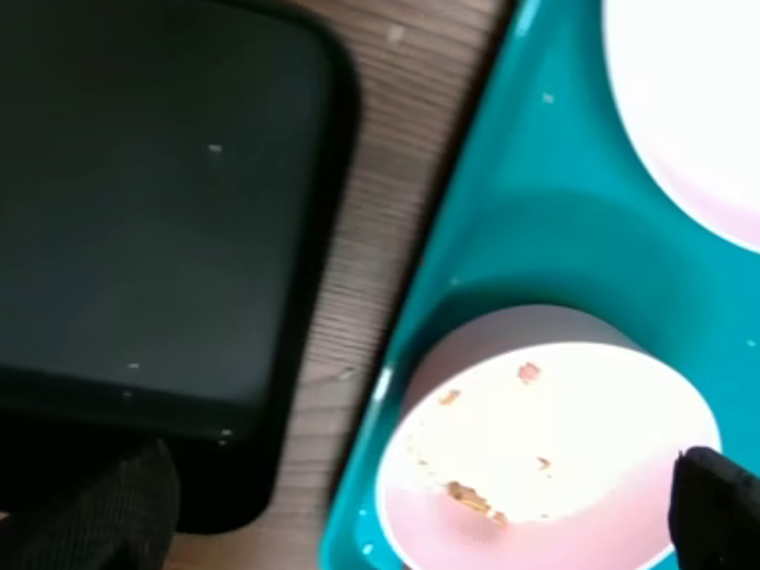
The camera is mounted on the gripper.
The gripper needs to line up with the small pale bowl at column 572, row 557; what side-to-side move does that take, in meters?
0.059 meters right
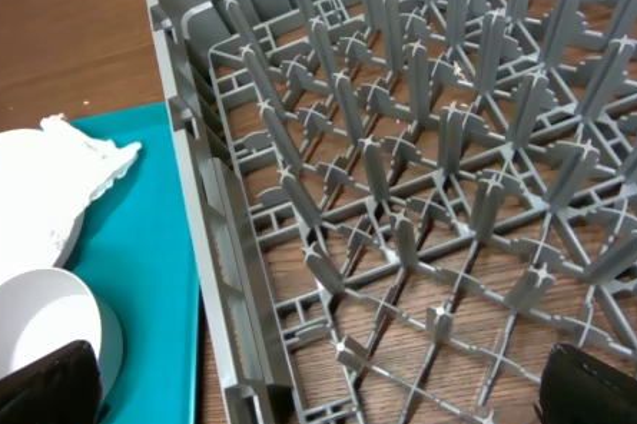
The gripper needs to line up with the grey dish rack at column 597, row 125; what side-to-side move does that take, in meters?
0.197 meters right
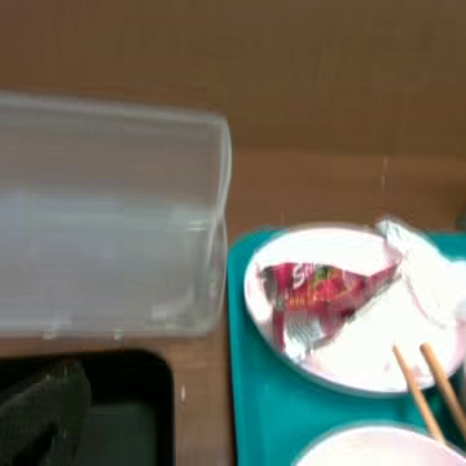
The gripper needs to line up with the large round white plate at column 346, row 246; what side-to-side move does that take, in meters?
0.053 meters right
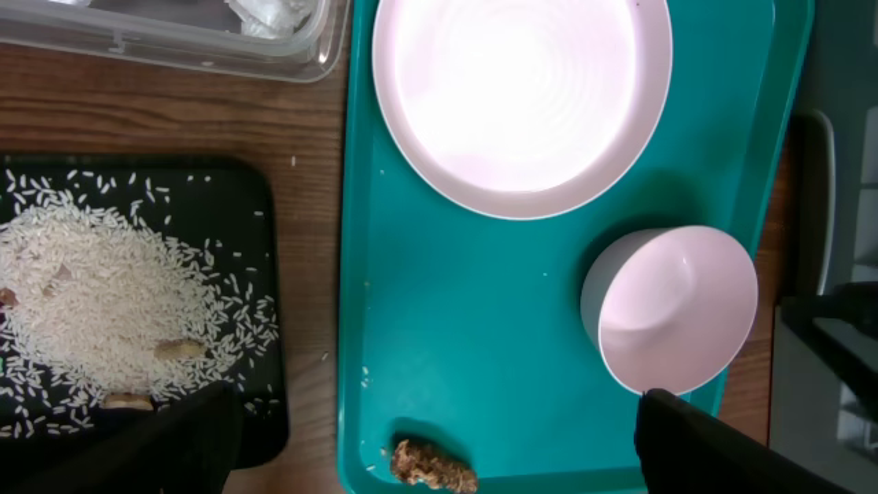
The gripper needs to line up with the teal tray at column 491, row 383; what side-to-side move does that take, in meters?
0.038 meters right
